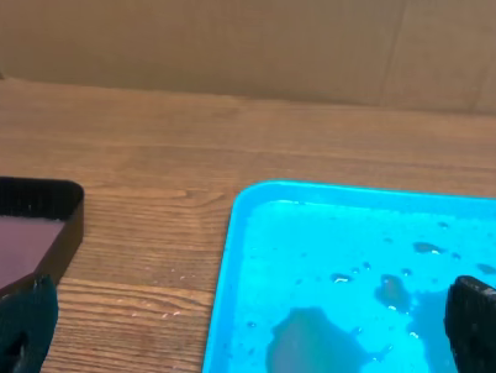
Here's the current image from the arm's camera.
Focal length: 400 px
Question: right of the claw: the light blue plate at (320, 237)? Answer yes or no.
Answer: Yes

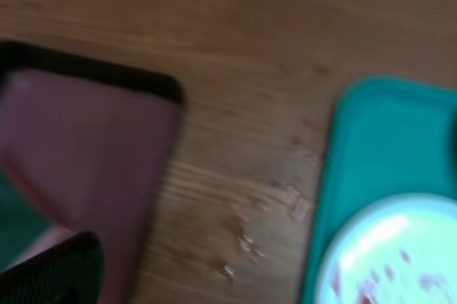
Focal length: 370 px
Question: right of the claw: the white plate at (390, 283)? Answer yes or no.
Answer: Yes

